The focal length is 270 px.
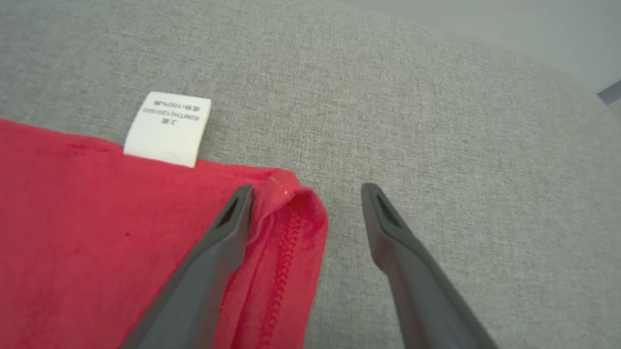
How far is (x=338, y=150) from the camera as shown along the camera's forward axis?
0.133m

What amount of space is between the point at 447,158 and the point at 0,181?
19.5 centimetres

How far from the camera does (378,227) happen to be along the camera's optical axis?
88mm

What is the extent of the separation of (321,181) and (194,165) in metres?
0.056

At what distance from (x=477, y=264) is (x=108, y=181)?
160 millimetres

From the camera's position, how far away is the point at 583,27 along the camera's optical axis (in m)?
0.460

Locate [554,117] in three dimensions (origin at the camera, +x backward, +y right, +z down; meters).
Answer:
(-0.189, 0.170, -0.040)

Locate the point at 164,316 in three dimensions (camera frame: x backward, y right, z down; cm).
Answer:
(-5.7, -3.2, 3.1)

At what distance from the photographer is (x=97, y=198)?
9.4 centimetres

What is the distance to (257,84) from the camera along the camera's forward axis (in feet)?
0.456

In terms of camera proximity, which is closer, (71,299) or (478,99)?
(71,299)

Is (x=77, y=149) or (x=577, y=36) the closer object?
(x=77, y=149)

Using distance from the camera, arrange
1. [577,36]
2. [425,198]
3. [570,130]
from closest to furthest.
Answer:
[425,198]
[570,130]
[577,36]

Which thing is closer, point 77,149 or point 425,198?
point 77,149

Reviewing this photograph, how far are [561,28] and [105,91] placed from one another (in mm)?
647

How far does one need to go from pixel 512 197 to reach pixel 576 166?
0.068 m

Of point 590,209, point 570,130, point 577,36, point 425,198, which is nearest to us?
point 425,198

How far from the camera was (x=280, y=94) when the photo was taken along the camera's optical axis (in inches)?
5.51

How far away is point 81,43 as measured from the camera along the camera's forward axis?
0.126 meters

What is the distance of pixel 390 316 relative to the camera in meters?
0.108

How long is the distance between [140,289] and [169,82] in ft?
0.309

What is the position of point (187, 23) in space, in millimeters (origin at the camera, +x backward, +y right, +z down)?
(-148, -71, -87)

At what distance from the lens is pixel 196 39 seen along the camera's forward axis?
0.144m
